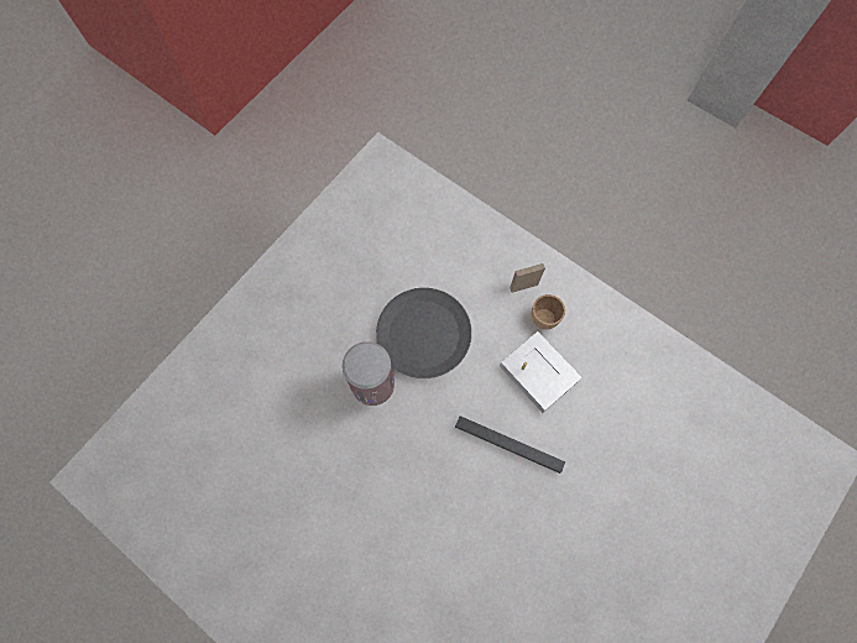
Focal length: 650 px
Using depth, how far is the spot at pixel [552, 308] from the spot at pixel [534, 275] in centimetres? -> 7 centimeters
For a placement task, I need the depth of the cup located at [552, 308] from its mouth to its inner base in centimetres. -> 4 centimeters
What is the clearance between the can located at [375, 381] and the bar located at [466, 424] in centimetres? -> 11 centimeters
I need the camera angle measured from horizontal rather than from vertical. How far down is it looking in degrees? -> 71 deg
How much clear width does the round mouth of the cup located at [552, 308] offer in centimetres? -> 4 centimeters
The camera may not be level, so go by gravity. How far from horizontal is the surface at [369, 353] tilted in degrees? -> 0 deg
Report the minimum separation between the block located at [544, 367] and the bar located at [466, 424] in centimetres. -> 6 centimeters
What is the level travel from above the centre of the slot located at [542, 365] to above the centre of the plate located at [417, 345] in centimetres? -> 19 centimeters
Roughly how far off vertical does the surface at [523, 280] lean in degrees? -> 1 deg
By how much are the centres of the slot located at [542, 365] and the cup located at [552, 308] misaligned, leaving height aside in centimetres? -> 8 centimeters
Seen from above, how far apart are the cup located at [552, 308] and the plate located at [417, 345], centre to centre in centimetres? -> 19 centimeters
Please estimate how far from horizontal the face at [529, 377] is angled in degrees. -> 0 deg
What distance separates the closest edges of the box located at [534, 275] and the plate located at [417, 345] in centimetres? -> 8 centimeters
